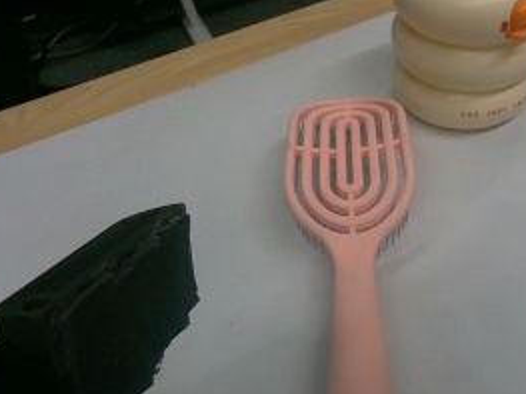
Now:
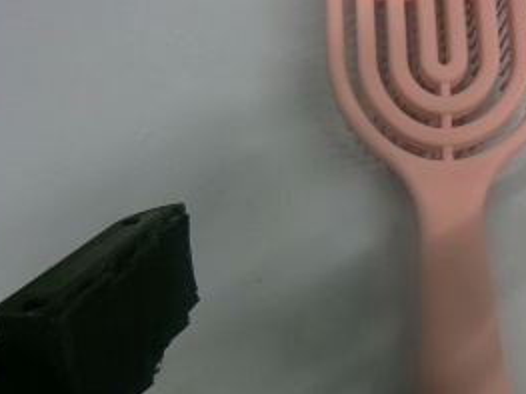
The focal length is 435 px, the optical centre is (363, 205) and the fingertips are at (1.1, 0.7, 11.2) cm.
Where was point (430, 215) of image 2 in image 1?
[341, 266]
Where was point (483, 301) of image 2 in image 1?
[375, 321]
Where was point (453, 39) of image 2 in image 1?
[355, 173]
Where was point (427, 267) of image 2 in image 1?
[338, 299]
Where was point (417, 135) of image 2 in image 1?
[334, 220]
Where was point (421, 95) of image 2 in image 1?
[336, 199]
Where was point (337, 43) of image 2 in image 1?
[289, 176]
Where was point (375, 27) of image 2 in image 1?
[312, 169]
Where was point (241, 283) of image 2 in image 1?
[220, 325]
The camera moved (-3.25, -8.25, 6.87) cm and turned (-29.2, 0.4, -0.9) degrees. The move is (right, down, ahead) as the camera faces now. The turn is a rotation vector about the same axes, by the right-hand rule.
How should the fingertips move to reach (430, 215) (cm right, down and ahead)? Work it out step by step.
Match in image 1: (341, 266)
Lens distortion: small
With the camera's turn undone = (341, 266) rotated by (29.2, -0.4, 0.9) degrees = (337, 36)
Shift in y = 36 - 215 = -179 px
Pixels from centre = 36 - 205 = -169 px
Depth = (focal length * move down - pixels from centre * move ahead) / shift = (435 * (-8.25) - (-169) * 6.87) / (-179) = (-3588.75 - (-1161.03)) / (-179) = -2427.72 / (-179) = 13.6 cm
Right of the camera = (x - centre x) * depth / focal length = (430 - 363) * 13.6 / 435 = 2.1 cm
Down from the camera = (y - centre y) * depth / focal length = (215 - 205) * 13.6 / 435 = 0.3 cm
Offset = (right, down, depth) - fingertips = (2.1, 0.3, 13.6) - (1.1, 0.7, 11.2) = (1.0, -0.4, 2.4) cm
Between the fingers? no
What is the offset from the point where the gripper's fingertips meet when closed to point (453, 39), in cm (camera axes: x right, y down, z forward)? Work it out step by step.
Match in image 1: (355, 173)
Lens distortion: small
With the camera's turn undone = (355, 173) rotated by (29.2, -0.4, 0.9) degrees = (353, -82)
Shift in y = -82 - 39 = -121 px
Pixels from centre = -82 - 205 = -287 px
Depth = (focal length * move down - pixels from centre * move ahead) / shift = (435 * (-8.25) - (-287) * 6.87) / (-121) = (-3588.75 - (-1971.69)) / (-121) = -1617.06 / (-121) = 13.4 cm
Right of the camera = (x - centre x) * depth / focal length = (453 - 363) * 13.4 / 435 = 2.8 cm
Down from the camera = (y - centre y) * depth / focal length = (39 - 205) * 13.4 / 435 = -5.1 cm
Offset = (right, down, depth) - fingertips = (2.8, -5.1, 13.4) - (1.1, 0.7, 11.2) = (1.7, -5.8, 2.2) cm
Between the fingers? no
